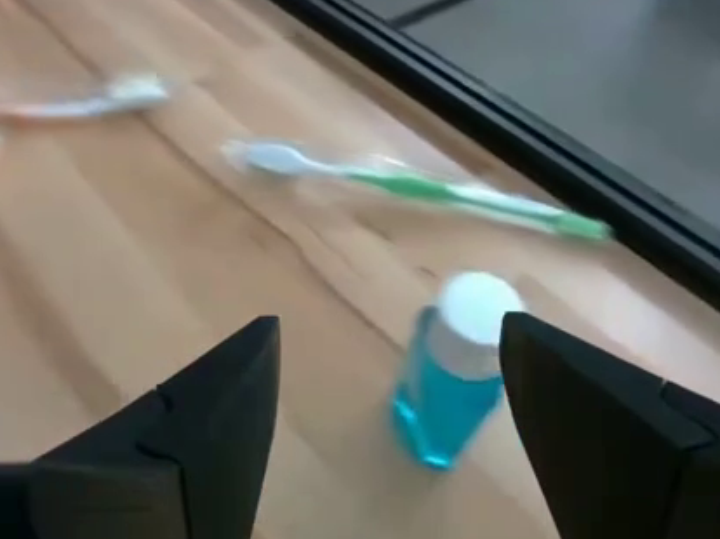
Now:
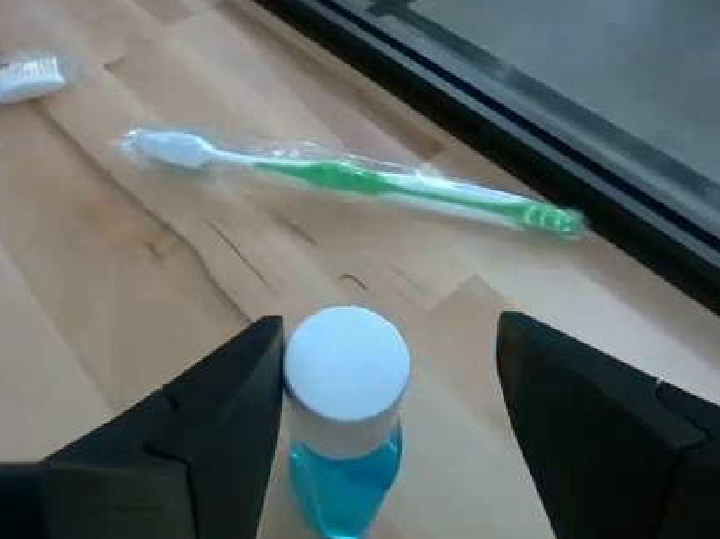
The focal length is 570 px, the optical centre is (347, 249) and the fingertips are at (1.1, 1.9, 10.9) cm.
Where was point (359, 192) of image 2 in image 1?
[430, 200]
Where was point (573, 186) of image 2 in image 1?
[600, 202]
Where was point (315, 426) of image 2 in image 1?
[453, 345]
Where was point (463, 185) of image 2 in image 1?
[511, 197]
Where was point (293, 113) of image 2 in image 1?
[364, 132]
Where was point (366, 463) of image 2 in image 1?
[479, 388]
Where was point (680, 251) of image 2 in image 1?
[687, 256]
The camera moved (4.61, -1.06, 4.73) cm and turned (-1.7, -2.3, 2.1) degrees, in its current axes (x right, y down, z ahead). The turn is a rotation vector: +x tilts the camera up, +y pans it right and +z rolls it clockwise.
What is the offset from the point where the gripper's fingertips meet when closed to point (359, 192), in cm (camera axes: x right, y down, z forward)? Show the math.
Same point in image 1: (430, 200)
Lens distortion: small
Corrected for the turn = (430, 200) rotated by (1.7, 2.3, -2.1) degrees = (452, 179)
Disparity in x = 452 − 359 = 93 px
Pixels from centre = 452 − 347 = 105 px
Depth = (focal length × move right − pixels from centre × move ahead) / disparity = (570 × 4.61 − 105 × 4.73) / 93 = (2627.7 − 496.65) / 93 = 2131.05 / 93 = 22.9 cm
Right of the camera = (x − centre x) × depth / focal length = (359 − 347) × 22.9 / 570 = 0.5 cm
Down from the camera = (y − centre y) × depth / focal length = (192 − 249) × 22.9 / 570 = -2.3 cm
Offset = (right, down, depth) − fingertips = (0.5, -2.3, 22.9) − (1.1, 1.9, 10.9) = (-0.6, -4.2, 12.0) cm
Is that point where the fingertips would close? no
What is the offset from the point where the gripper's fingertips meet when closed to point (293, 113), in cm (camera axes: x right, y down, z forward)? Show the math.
Same point in image 1: (364, 132)
Lens distortion: small
Corrected for the turn = (364, 132) rotated by (1.7, 2.3, -2.1) degrees = (382, 113)
Disparity in x = 382 − 293 = 89 px
Pixels from centre = 382 − 347 = 35 px
Depth = (focal length × move right − pixels from centre × move ahead) / disparity = (570 × 4.61 − 35 × 4.73) / 89 = (2627.7 − 165.55) / 89 = 2462.15 / 89 = 27.7 cm
Right of the camera = (x − centre x) × depth / focal length = (293 − 347) × 27.7 / 570 = -2.6 cm
Down from the camera = (y − centre y) × depth / focal length = (113 − 249) × 27.7 / 570 = -6.6 cm
Offset = (right, down, depth) − fingertips = (-2.6, -6.6, 27.7) − (1.1, 1.9, 10.9) = (-3.7, -8.5, 16.8) cm
Is that point where the fingertips would close? no
